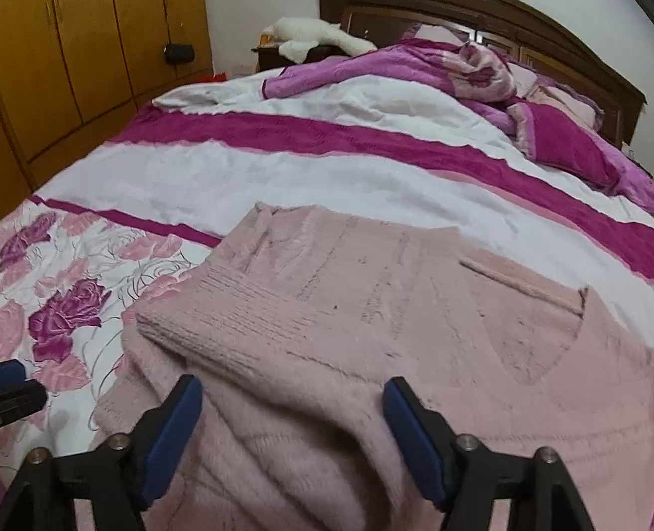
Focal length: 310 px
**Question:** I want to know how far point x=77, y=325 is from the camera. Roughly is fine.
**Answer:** 178 millimetres

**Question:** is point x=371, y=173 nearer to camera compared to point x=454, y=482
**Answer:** No

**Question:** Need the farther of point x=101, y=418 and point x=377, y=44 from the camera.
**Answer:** Point x=377, y=44

